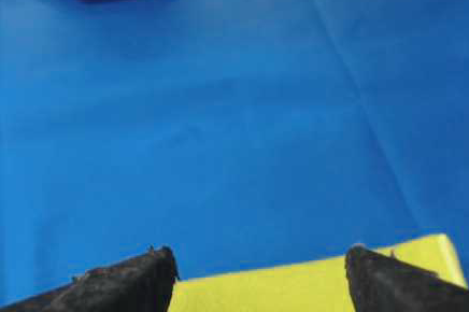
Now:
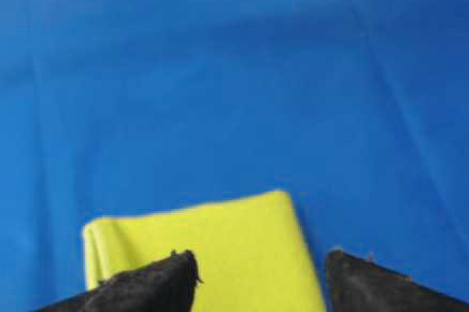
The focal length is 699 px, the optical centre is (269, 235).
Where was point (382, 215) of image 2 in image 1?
hidden
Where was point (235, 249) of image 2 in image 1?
out of view
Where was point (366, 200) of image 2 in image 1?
hidden
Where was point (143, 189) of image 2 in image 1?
hidden
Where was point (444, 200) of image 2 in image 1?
hidden
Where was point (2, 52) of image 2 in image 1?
out of view
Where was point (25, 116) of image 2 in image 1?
out of view
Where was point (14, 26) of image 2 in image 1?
out of view
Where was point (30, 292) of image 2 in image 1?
out of view
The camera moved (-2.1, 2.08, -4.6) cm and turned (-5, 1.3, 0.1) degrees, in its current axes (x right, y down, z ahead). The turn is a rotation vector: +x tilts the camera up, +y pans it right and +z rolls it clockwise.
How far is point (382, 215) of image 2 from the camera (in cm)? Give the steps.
Match in image 1: hidden, so can't triangulate
Estimated depth ≈ 48.1 cm
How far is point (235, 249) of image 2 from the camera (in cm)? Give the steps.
Match in image 1: out of view, so can't triangulate
Estimated depth ≈ 43.7 cm
